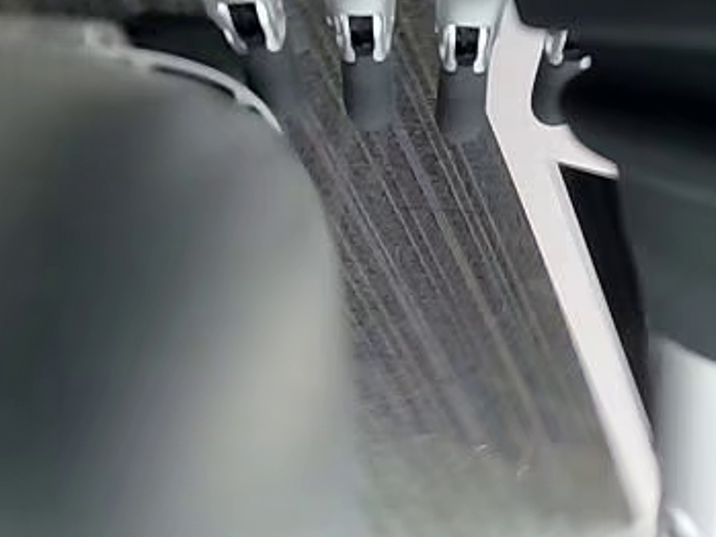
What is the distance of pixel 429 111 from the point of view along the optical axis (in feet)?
2.18

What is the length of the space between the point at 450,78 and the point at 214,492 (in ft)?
0.40

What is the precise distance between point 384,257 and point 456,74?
54.4 centimetres

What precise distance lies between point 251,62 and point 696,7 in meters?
0.11

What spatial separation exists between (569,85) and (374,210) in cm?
60.6

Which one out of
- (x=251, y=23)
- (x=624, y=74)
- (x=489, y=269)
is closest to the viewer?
(x=624, y=74)

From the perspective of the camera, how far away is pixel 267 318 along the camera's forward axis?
186 millimetres

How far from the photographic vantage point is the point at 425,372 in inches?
30.59

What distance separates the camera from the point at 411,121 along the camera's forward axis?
2.181 feet

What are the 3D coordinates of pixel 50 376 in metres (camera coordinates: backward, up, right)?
(-0.158, -0.024, -0.067)

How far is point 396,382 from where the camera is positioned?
2.540 ft

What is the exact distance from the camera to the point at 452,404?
800 millimetres

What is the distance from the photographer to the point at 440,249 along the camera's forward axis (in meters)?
0.72

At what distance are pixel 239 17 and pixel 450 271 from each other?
2.010ft

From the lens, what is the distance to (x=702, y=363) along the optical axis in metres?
0.10

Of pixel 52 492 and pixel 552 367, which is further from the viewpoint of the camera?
pixel 552 367

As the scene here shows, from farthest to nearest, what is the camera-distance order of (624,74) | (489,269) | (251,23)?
(489,269)
(251,23)
(624,74)

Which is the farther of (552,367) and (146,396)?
(552,367)

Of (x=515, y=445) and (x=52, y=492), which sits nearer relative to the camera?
(x=52, y=492)

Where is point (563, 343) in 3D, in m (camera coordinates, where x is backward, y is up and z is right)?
(-0.801, -0.097, 0.263)

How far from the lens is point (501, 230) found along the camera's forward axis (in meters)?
0.73

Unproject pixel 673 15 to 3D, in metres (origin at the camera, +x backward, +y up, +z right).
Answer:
(-0.066, 0.028, 0.035)
